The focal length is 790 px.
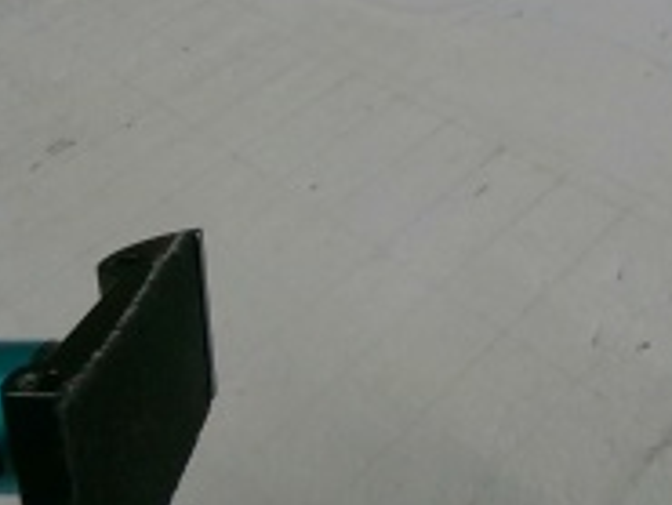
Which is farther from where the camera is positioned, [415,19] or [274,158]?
[415,19]

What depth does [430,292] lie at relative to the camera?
0.179 metres

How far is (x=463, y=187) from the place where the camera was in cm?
20.1

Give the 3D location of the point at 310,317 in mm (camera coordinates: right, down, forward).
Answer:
(-5, 15, 179)

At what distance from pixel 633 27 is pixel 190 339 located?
0.195 meters

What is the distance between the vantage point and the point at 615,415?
15.0cm

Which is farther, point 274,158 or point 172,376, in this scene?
point 274,158

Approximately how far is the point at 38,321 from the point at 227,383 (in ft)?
0.176

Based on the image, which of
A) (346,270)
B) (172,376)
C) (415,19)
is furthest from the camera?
(415,19)

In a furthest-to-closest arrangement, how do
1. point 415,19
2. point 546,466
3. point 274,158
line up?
1. point 415,19
2. point 274,158
3. point 546,466

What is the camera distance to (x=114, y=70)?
26.4 centimetres

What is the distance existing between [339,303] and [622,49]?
0.122 metres

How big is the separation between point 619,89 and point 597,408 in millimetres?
106

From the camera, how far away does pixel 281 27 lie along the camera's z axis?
0.877ft

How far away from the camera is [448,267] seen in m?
0.183

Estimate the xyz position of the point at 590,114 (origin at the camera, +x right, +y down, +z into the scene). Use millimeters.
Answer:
(70, -38, 212)

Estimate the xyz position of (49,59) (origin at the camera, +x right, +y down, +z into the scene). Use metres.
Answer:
(-0.097, -0.065, 0.274)

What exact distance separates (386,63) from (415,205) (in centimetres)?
6.5

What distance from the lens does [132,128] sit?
0.240 m

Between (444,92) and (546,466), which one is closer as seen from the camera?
(546,466)

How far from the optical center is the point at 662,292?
0.551 feet

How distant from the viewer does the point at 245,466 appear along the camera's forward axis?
0.513 ft
